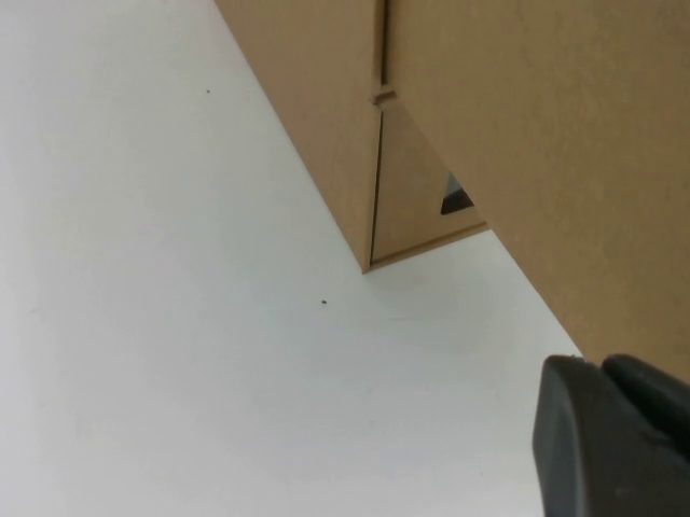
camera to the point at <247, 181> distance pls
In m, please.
0.47 meters
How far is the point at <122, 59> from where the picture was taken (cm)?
55 centimeters
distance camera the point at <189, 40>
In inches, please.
22 inches
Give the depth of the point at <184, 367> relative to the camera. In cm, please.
39 centimeters
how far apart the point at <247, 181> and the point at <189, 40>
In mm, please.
177 millimeters
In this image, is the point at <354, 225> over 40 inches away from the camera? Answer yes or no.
no
